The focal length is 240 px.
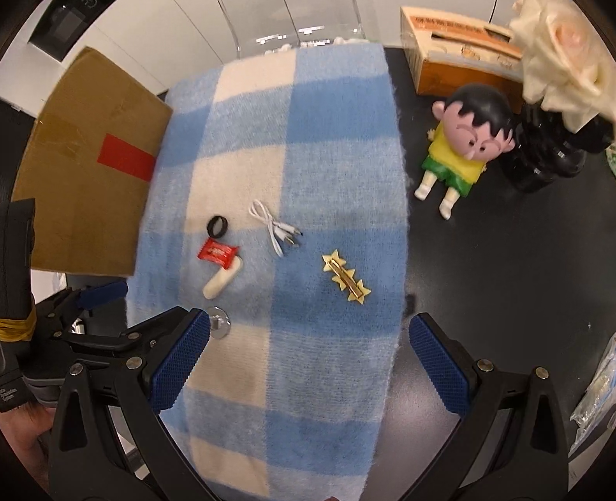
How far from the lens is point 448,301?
20.5cm

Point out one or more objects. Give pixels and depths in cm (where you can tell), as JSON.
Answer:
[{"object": "cable", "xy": [275, 229]}, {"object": "clear chair", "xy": [291, 25]}, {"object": "orange carton", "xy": [459, 62]}, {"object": "hair clip", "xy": [345, 277], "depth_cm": 22.4}, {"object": "cartoon doll", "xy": [461, 147], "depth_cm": 15.9}]

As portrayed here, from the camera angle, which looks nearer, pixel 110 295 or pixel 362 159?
pixel 110 295

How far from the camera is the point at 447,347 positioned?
0.079 metres

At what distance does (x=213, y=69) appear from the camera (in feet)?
1.011

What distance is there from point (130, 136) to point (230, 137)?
0.159m

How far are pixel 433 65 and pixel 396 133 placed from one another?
0.099 m

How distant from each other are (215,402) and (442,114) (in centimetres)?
40.6

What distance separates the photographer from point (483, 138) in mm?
134

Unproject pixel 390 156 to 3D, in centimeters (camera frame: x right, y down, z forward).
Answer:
(8.8, -10.0, 23.0)

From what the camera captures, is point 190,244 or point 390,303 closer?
point 390,303

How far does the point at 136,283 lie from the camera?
0.958ft

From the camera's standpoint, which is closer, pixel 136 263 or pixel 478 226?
pixel 478 226

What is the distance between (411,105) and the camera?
0.233 metres

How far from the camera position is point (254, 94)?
280 millimetres

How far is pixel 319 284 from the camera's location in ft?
0.770

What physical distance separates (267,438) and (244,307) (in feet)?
0.579

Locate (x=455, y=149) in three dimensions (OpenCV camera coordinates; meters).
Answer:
(0.134, -0.090, 0.173)
